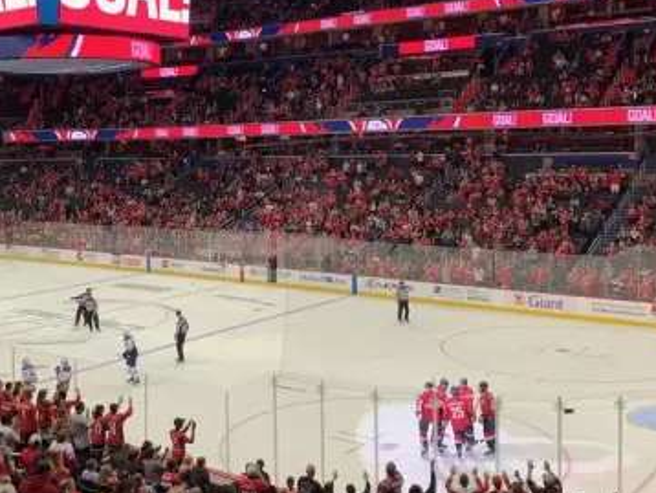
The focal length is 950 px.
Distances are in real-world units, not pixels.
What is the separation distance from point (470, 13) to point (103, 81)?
2230 cm

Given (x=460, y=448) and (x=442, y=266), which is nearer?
(x=460, y=448)

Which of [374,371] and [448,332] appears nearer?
[374,371]

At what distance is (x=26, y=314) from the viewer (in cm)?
2568

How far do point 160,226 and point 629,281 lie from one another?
20330mm

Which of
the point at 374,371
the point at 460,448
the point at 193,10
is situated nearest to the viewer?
the point at 460,448

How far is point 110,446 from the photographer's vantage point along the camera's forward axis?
11.8 meters

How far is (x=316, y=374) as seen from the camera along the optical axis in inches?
733

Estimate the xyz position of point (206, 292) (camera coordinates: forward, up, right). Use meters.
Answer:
(29.78, -1.45, -3.86)

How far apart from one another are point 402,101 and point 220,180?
27.0 ft

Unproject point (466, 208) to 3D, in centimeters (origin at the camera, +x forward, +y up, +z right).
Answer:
(3082, 124, 438)

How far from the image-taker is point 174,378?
1870cm

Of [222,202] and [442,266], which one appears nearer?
[442,266]

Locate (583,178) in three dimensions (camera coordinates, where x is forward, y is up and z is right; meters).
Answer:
(30.15, 2.12, 7.84)

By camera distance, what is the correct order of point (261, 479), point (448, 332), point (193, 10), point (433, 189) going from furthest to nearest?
1. point (193, 10)
2. point (433, 189)
3. point (448, 332)
4. point (261, 479)

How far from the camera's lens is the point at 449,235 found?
94.3ft

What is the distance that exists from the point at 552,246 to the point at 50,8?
16.0m

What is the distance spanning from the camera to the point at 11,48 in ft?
54.6

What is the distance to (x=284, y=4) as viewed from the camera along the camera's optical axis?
1750 inches

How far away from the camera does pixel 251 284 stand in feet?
102

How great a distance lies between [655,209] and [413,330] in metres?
8.38

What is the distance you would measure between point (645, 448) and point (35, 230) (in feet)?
94.6

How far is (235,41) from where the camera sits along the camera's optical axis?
1781 inches
